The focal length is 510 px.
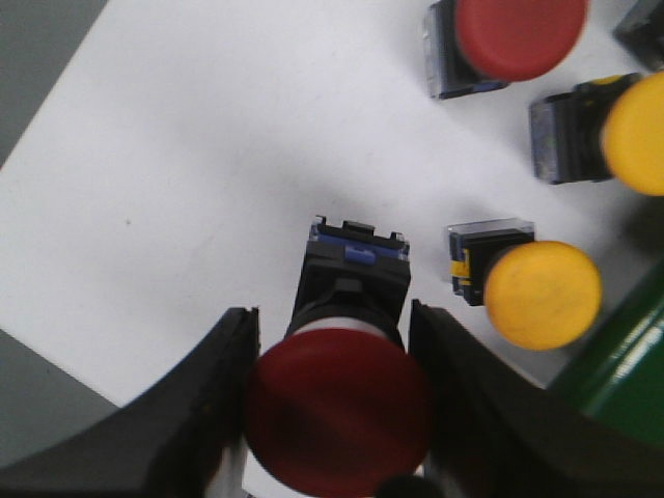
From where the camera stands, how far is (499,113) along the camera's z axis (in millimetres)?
232

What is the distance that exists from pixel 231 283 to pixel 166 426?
0.589 feet

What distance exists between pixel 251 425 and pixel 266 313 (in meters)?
0.148

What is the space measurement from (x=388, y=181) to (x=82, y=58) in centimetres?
14.5

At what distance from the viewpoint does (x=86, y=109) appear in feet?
0.751

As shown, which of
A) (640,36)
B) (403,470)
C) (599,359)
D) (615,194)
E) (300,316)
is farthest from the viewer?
(615,194)

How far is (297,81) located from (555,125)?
11.0 cm

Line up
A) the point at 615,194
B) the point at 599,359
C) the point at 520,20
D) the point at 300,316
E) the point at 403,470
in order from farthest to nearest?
1. the point at 615,194
2. the point at 599,359
3. the point at 520,20
4. the point at 300,316
5. the point at 403,470

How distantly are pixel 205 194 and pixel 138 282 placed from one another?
5.4cm

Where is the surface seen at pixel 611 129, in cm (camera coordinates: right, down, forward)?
(8.7, -3.1, 16.1)

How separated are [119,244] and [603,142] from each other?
20.4 cm

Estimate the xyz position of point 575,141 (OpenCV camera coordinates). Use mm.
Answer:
(92, -33, 196)

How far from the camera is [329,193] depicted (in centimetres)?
23.9

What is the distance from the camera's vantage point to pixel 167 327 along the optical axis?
0.248 metres

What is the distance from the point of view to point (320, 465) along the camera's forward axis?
0.103m

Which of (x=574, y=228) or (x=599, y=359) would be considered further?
(x=574, y=228)

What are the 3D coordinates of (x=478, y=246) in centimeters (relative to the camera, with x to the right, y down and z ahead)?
(5.9, 0.7, 20.6)

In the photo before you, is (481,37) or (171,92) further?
(171,92)

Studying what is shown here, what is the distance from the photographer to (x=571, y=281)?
0.169 meters

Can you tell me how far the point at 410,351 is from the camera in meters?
0.126

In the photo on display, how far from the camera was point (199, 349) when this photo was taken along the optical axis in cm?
9.3

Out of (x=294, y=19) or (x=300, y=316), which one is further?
(x=294, y=19)

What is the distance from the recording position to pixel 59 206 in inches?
9.32
